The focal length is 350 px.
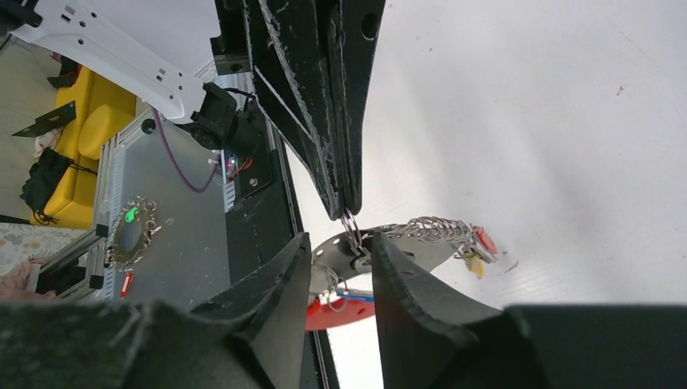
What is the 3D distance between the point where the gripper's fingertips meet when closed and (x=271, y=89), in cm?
8.2

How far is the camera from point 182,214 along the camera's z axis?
682 millimetres

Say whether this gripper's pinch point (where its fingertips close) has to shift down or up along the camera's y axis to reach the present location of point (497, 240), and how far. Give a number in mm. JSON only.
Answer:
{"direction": "down", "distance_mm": 28}

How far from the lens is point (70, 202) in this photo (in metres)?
2.115

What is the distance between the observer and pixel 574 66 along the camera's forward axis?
392mm

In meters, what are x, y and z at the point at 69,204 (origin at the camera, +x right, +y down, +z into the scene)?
(-1.676, 0.042, 2.115)

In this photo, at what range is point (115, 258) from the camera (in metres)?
0.754

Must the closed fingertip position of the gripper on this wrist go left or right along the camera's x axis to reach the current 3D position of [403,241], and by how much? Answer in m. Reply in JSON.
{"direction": "right", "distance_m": 0.037}

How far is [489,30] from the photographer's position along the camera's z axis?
18.20 inches

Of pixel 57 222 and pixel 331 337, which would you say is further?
pixel 57 222

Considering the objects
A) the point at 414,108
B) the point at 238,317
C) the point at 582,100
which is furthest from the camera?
the point at 414,108

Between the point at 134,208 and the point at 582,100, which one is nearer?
the point at 582,100

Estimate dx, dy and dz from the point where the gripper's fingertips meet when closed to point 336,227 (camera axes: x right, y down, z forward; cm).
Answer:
(-0.8, 2.3, 33.9)

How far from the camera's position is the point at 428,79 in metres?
0.487

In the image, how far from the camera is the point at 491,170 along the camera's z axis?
403 mm

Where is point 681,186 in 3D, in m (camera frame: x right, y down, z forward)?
(0.303, -0.010, 0.311)

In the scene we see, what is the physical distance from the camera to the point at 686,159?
0.316 meters

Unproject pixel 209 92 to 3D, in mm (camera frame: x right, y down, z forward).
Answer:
(-219, -172, 569)

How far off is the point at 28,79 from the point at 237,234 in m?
3.198

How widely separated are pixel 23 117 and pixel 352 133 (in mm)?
3337

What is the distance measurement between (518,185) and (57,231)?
9.147 ft

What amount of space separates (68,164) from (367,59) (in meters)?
2.742

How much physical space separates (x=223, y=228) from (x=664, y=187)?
23.01 inches

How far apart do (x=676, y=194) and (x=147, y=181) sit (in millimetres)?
891

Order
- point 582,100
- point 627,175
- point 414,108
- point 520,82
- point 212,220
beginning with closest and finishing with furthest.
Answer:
point 627,175
point 582,100
point 520,82
point 414,108
point 212,220

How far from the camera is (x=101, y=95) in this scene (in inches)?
101.02

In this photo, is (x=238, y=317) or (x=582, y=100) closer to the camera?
(x=238, y=317)
